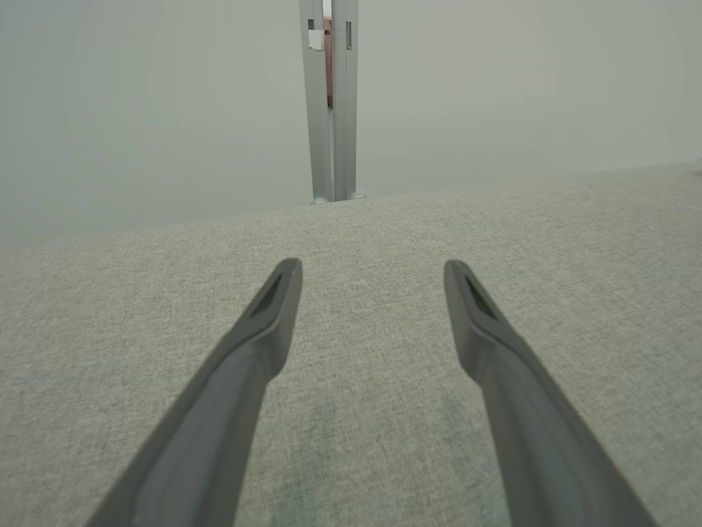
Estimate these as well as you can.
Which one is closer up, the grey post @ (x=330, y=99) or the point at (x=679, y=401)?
The point at (x=679, y=401).
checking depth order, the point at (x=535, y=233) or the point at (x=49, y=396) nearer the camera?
The point at (x=49, y=396).
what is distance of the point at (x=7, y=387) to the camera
14.2 cm.
